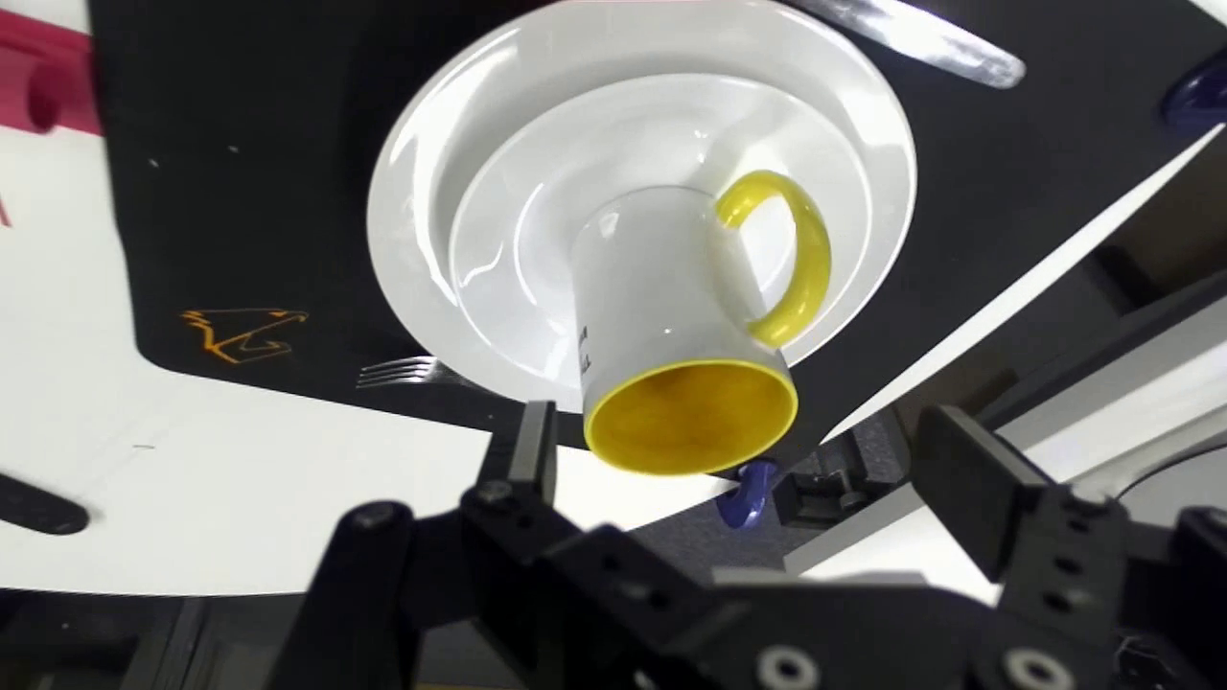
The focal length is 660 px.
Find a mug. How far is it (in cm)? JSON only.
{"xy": [709, 351], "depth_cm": 22.4}
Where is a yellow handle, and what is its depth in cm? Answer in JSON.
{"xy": [764, 185], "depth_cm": 26.2}
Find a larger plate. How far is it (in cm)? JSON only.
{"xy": [577, 46], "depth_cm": 22.3}
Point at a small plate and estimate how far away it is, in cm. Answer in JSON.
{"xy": [662, 130], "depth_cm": 25.8}
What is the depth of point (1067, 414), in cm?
44.6
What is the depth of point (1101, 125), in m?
0.287
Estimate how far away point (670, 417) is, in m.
0.294
